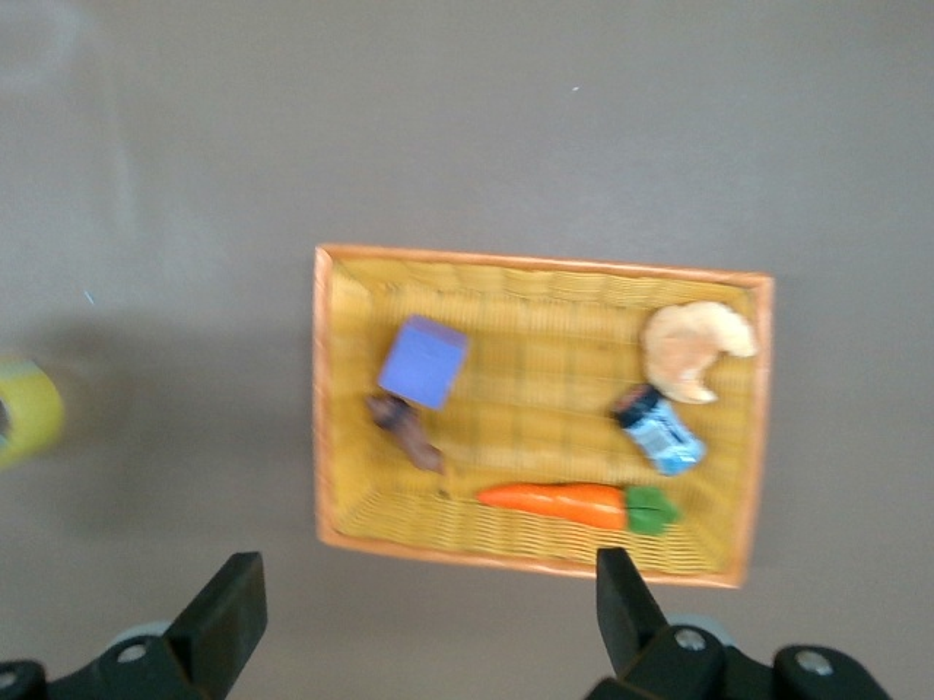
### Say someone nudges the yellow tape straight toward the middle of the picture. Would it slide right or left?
right

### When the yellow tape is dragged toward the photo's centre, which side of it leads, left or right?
right

